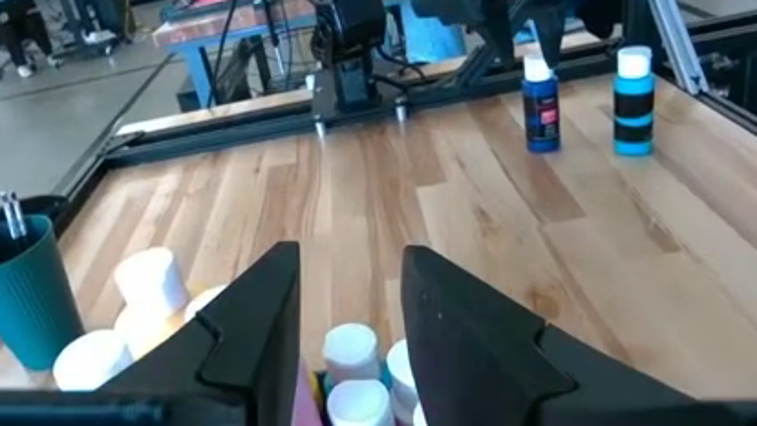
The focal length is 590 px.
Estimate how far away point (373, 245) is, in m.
0.530
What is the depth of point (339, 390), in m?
0.258
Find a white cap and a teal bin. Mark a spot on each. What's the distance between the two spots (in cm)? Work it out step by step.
White cap: at (359, 395), depth ≈ 25.2 cm
Teal bin: at (22, 293), depth ≈ 44.1 cm
Gap in the image plane ≈ 23.3 cm
Depth gap = 44.1 - 25.2 = 18.9 cm
Total distance = sqrt(gap in the image plane^2 + depth gap^2) = sqrt(23.3^2 + 18.9^2) = 30.0 cm
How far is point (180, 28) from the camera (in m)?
1.765
